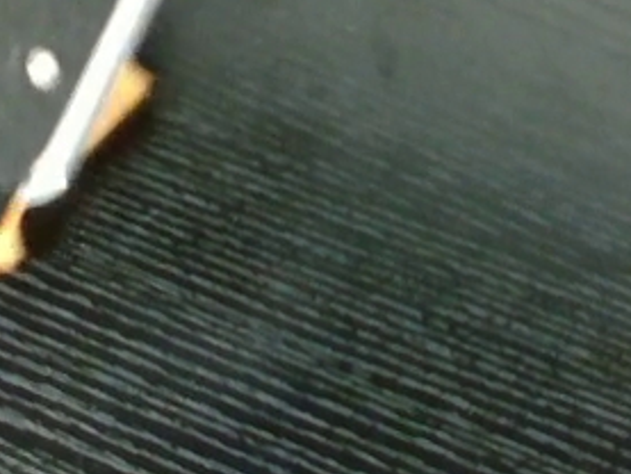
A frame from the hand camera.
From where the picture was taken, point [199, 119] is about 386 mm away.
The z-distance from the camera to point [19, 254] is 383 mm.
The camera's distance to point [411, 311] comes out to 366 mm.
From the look of it, point [525, 144] is 373 mm from the camera.
